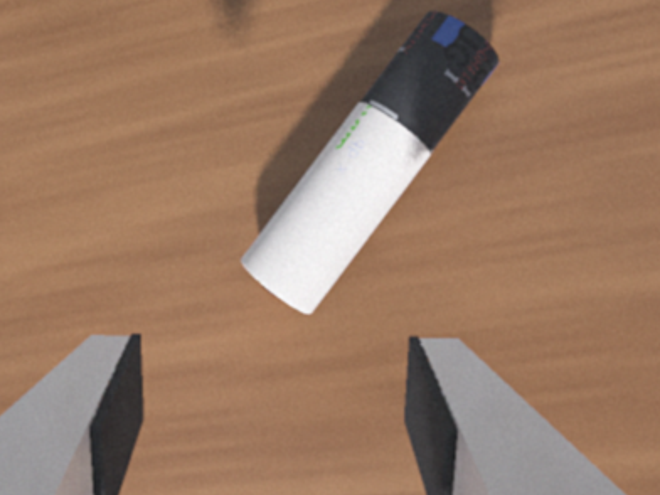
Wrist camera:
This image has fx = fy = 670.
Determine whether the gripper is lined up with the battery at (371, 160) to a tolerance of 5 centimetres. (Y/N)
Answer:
Y
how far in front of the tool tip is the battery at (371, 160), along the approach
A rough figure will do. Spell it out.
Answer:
four centimetres
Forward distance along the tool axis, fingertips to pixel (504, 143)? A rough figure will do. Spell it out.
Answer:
five centimetres
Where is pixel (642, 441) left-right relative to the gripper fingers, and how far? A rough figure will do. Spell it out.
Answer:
right: seven centimetres
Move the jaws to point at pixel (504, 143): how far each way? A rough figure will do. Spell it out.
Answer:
right: five centimetres, then up: two centimetres
